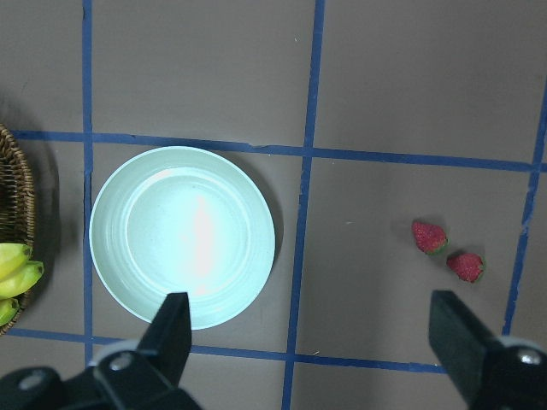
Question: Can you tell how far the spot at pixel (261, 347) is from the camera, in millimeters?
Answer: 461

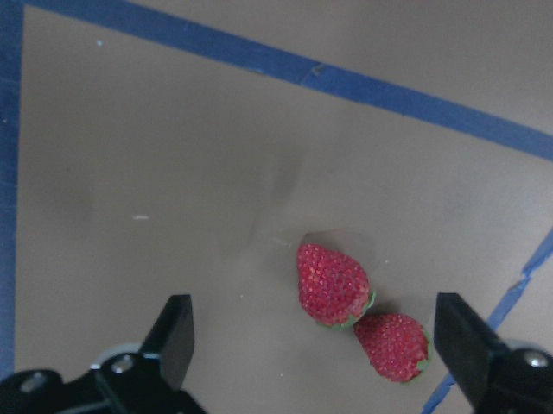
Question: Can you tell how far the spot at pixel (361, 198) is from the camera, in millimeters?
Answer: 170

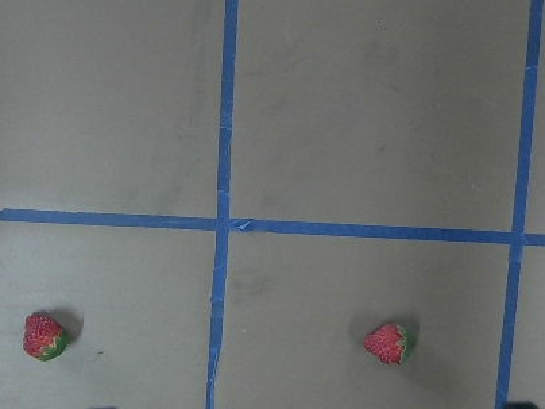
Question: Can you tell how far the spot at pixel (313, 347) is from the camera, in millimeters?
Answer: 512

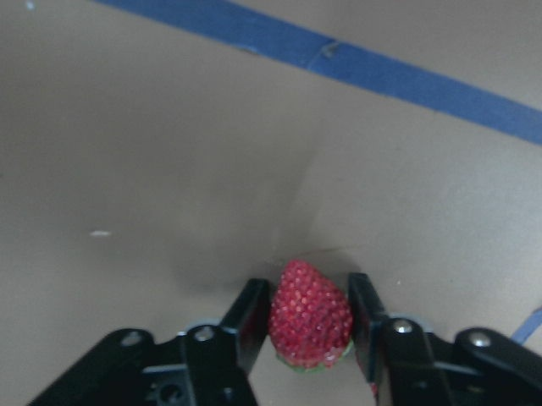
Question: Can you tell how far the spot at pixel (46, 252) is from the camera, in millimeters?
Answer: 128

